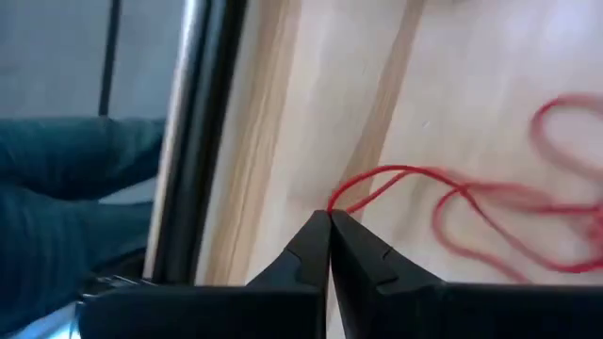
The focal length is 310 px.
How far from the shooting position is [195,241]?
19.7cm

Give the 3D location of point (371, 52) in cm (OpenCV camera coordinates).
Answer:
(3.3, -5.9, 15.0)

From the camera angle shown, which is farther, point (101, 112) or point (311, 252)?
point (101, 112)

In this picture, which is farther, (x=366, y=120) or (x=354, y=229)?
(x=366, y=120)

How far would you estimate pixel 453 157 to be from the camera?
139 millimetres

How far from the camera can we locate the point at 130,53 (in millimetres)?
1385

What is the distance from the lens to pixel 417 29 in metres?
0.141

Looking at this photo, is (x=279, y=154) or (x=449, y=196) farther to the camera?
(x=279, y=154)

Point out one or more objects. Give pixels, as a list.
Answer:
- thin red rubber band (396,179)

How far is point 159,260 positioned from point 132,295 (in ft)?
0.592

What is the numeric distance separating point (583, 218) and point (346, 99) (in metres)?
0.113

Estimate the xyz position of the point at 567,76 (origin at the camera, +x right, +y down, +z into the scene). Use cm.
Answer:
(10.6, -3.8, 12.2)

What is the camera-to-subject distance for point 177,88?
0.592ft

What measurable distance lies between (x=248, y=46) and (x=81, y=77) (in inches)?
70.91

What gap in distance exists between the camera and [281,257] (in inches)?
2.72

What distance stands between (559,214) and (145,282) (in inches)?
8.92

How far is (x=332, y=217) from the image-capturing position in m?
0.098

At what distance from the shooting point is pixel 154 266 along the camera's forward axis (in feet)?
0.642
